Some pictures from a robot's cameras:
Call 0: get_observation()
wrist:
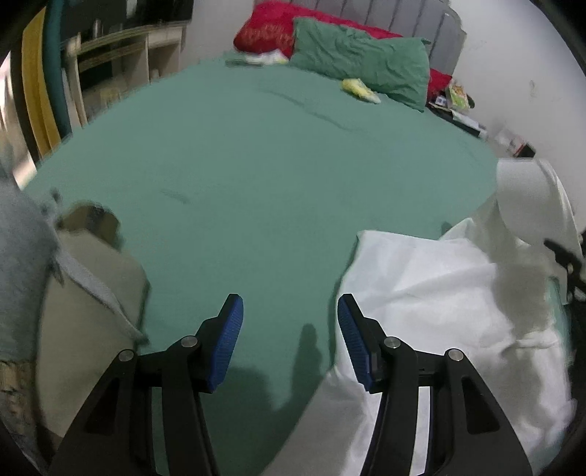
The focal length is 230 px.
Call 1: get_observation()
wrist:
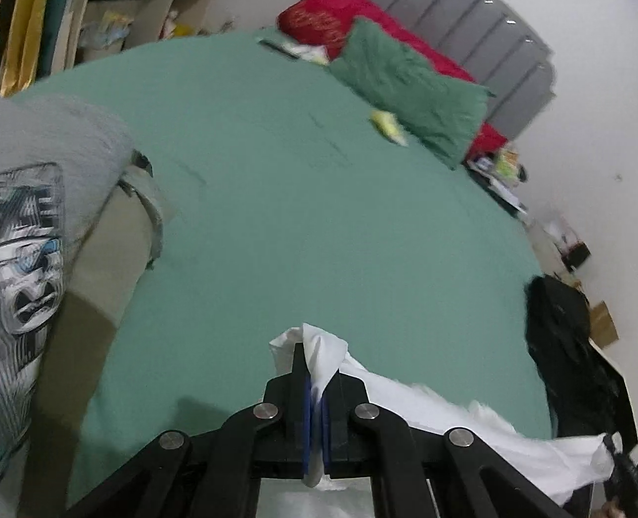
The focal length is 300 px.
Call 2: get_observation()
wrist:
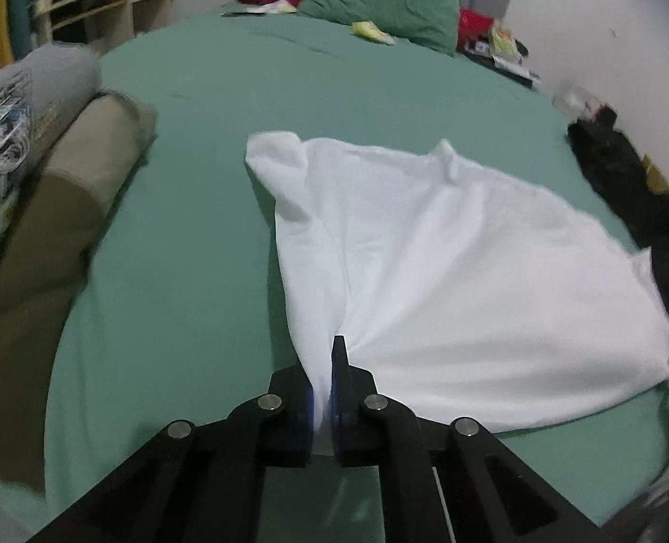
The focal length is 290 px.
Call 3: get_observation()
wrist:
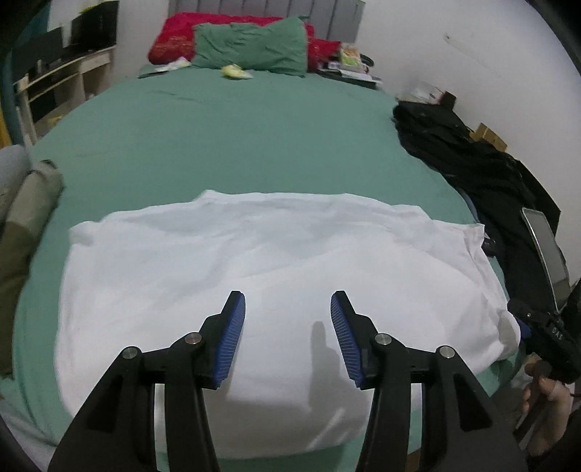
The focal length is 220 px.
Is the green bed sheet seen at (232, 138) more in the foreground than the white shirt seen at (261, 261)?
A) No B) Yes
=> A
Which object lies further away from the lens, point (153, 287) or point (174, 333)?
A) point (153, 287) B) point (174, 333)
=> A
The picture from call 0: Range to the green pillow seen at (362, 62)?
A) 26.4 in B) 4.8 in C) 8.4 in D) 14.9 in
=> A
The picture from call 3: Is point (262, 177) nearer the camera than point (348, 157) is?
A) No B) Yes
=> B
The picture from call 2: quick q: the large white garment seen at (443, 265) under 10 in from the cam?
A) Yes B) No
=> A
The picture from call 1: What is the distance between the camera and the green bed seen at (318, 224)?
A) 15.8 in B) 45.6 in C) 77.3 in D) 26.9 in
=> A
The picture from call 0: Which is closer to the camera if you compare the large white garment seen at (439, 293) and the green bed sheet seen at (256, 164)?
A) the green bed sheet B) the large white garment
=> B
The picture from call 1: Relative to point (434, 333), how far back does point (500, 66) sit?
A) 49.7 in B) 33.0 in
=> B
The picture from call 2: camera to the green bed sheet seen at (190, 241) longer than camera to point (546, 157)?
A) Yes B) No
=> B
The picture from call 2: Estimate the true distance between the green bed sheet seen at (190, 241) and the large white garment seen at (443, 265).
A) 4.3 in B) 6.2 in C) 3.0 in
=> B
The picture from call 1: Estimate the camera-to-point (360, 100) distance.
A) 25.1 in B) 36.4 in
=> B
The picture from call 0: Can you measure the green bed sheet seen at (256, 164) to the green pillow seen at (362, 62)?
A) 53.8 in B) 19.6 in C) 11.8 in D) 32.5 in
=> D
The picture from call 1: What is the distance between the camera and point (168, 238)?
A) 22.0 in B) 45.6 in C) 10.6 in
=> C
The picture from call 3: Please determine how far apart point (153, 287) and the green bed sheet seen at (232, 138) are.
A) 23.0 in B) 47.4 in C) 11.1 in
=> C
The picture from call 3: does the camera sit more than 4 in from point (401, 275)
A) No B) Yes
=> B
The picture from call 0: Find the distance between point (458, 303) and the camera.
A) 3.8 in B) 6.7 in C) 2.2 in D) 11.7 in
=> B
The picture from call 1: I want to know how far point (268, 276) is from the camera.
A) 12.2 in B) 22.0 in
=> A
